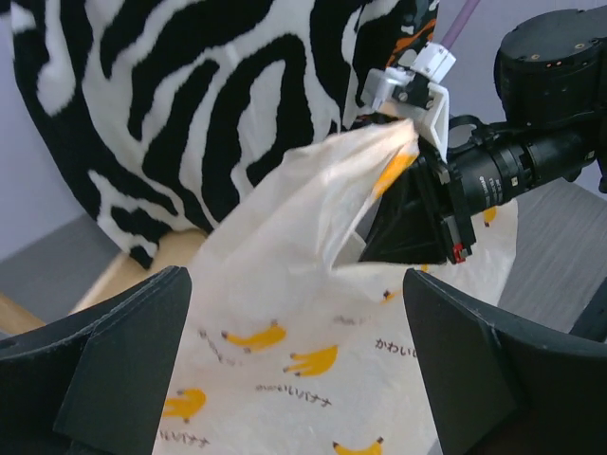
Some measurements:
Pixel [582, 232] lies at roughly 64 centimetres from the camera.
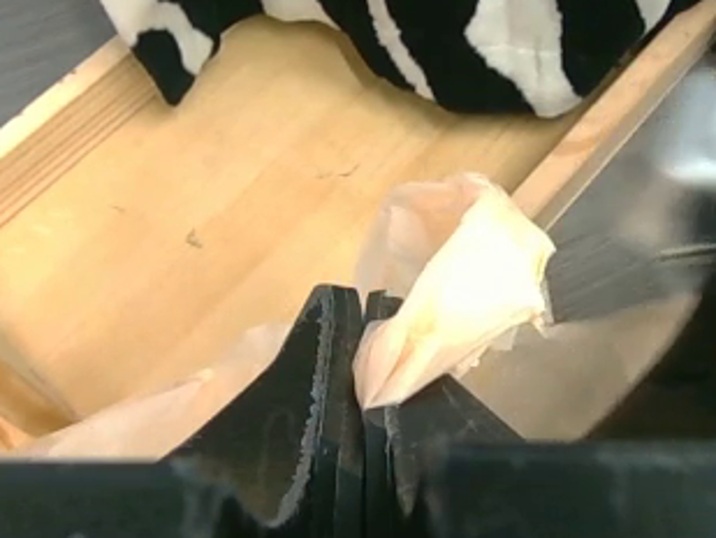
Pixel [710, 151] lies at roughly 17 centimetres from the camera.
